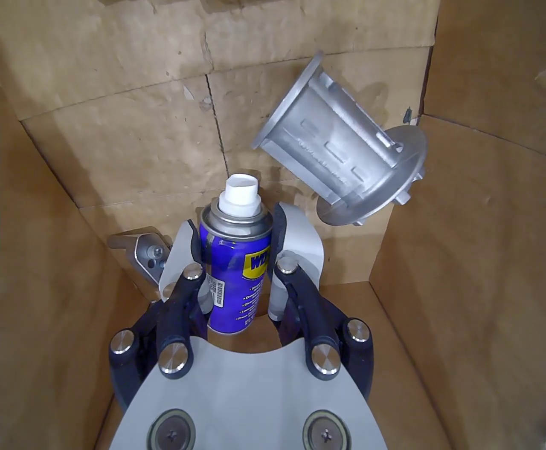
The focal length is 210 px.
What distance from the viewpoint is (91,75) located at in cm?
9.9

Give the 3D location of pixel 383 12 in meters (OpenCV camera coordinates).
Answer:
(0.060, -0.098, 0.085)

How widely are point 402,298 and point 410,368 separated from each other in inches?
1.81

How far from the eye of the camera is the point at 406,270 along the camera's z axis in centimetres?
13.8

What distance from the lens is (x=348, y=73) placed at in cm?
10.1

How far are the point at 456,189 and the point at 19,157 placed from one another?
0.225m

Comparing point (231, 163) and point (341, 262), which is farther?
point (341, 262)

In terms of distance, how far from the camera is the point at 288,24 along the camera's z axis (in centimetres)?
9.0

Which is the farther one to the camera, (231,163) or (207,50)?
(231,163)

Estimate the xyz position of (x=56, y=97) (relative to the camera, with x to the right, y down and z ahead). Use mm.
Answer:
(-103, -67, 104)

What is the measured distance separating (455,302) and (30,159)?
0.798ft

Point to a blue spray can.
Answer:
[235,273]

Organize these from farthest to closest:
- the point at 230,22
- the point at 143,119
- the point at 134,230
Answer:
the point at 134,230 > the point at 143,119 > the point at 230,22

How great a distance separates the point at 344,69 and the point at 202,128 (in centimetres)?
8.1

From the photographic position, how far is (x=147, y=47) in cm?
9.4

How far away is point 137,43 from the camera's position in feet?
0.304

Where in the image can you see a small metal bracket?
[145, 253]

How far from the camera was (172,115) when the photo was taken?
0.112 meters

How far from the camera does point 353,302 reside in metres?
0.182
